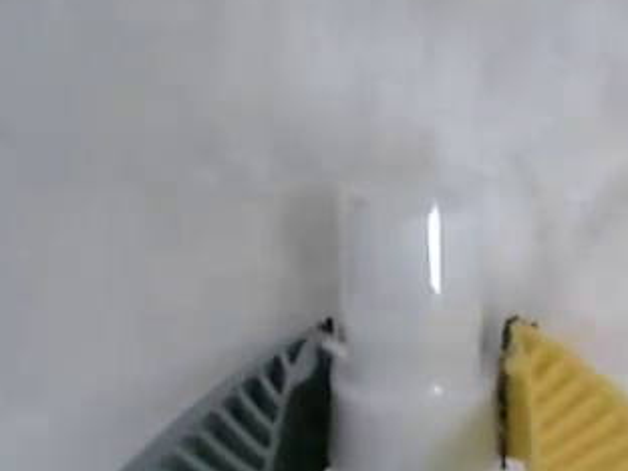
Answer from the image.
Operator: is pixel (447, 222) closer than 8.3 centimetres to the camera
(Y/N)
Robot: N
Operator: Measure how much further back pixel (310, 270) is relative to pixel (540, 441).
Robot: 2.6 centimetres.
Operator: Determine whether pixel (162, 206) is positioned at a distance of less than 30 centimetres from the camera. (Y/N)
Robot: Y
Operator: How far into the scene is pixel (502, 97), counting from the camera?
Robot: 11.9 centimetres or so.
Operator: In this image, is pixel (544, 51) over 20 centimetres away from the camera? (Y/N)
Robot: N
